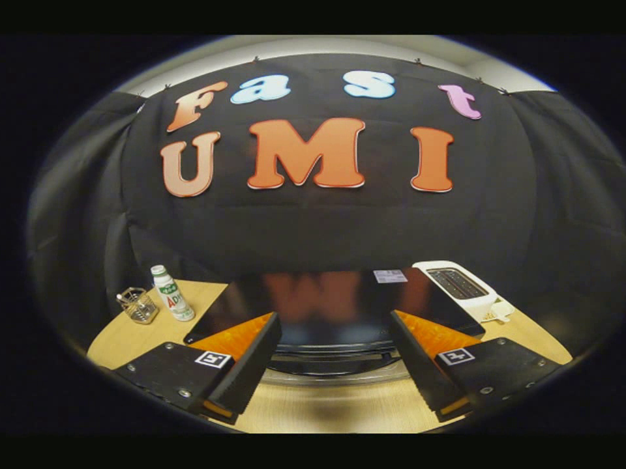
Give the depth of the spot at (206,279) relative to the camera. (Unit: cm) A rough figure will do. The spot at (206,279) sits about 97 centimetres away.
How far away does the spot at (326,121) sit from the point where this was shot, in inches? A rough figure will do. Depth: 28 inches.
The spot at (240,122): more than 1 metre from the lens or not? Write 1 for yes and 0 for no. 0
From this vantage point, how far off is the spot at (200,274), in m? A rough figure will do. Somewhere near 0.97 metres.
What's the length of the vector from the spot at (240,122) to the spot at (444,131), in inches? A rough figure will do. Just about 33 inches.
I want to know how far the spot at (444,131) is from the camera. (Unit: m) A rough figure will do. The depth is 0.65 metres.
